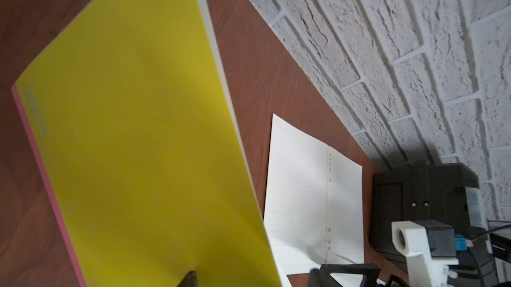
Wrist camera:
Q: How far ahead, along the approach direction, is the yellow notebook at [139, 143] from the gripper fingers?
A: 1.0 in
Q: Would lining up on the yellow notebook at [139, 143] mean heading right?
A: no
